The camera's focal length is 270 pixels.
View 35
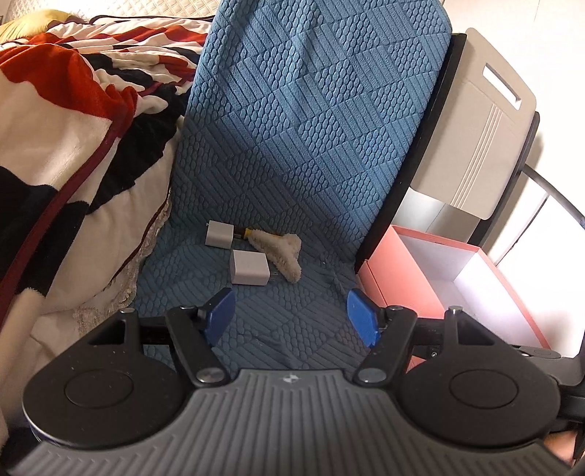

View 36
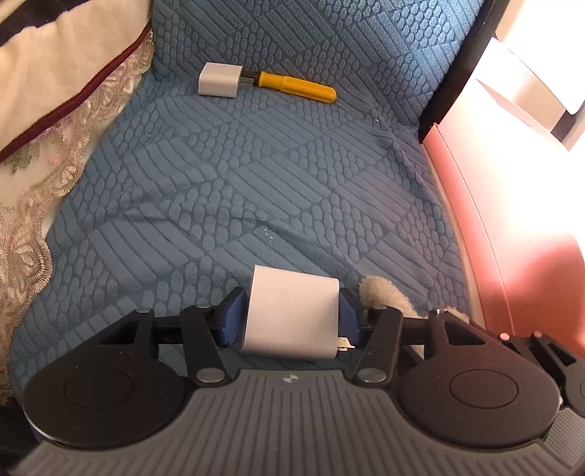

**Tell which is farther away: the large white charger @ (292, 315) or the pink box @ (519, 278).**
Farther: the pink box

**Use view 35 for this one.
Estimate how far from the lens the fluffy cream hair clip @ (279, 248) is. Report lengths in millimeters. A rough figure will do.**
Somewhere near 430 millimetres.

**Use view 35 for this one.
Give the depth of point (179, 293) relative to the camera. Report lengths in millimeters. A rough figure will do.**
Its depth is about 332 millimetres.

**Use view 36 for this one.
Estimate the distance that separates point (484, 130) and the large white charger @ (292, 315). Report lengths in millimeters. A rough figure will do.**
About 262 millimetres.

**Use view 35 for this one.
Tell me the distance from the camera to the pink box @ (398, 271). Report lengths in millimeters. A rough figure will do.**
404 millimetres.

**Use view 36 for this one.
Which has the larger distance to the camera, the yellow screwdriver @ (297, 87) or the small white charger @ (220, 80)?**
the yellow screwdriver

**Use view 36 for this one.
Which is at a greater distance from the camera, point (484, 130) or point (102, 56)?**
It's point (484, 130).

